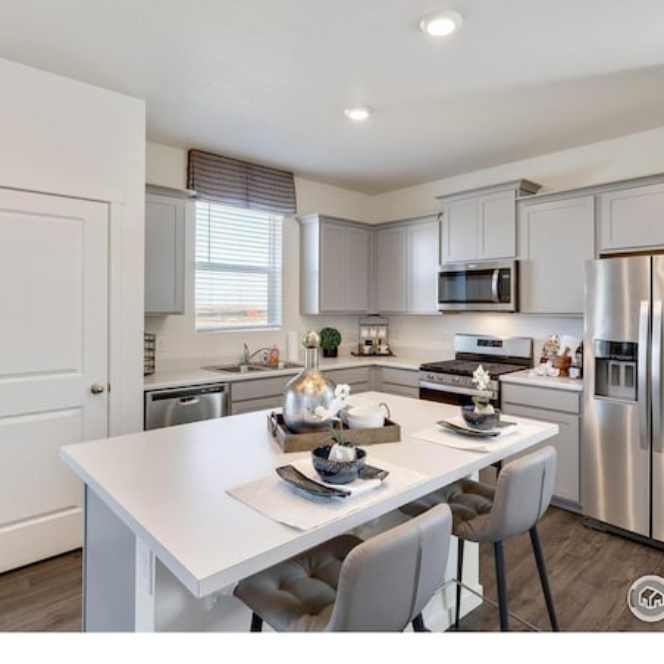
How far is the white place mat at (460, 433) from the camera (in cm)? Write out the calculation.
Edges: (420, 431), (516, 432)
True span ≈ 36.4 cm
Span in pixels = √((516 - 420)² + (432 - 431)²) = 96 px
Focal length ≈ 490 px
Distance from the camera = focal length × true span / span in pixels = 490 × 36.4 / 96 = 185.8 cm
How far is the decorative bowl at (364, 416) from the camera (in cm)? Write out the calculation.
Edges: (343, 416), (385, 416)
True span ≈ 16.0 cm
Span in pixels = 385 - 343 = 42 px
Distance from the camera = focal length × true span / span in pixels = 490 × 16.0 / 42 = 186.7 cm
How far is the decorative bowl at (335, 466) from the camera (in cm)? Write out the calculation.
Edges: (311, 457), (366, 457)
True span ≈ 14.8 cm
Span in pixels = 366 - 311 = 55 px
Distance from the camera = focal length × true span / span in pixels = 490 × 14.8 / 55 = 131.9 cm
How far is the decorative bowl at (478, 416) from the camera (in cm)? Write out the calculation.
Edges: (461, 416), (500, 415)
True span ≈ 14.9 cm
Span in pixels = √((500 - 461)² + (416 - 415)²) = 39 px
Distance from the camera = focal length × true span / span in pixels = 490 × 14.9 / 39 = 187.2 cm
